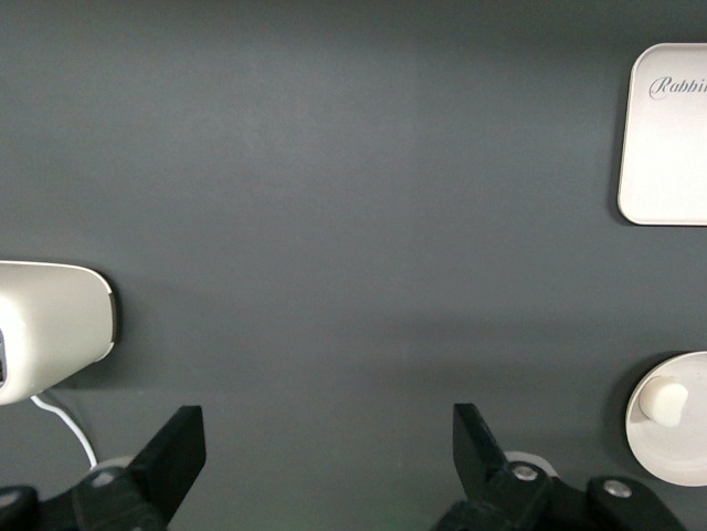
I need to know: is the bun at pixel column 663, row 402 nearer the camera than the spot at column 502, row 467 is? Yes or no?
no
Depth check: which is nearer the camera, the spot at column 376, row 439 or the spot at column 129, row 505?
spot at column 129, row 505
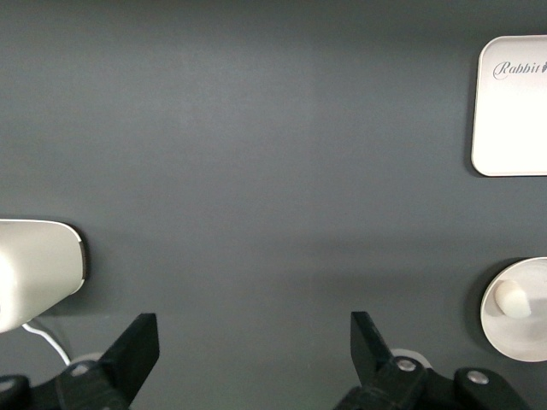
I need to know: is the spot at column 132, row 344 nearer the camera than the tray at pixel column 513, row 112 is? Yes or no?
yes
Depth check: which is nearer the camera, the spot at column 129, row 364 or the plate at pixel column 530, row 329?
spot at column 129, row 364
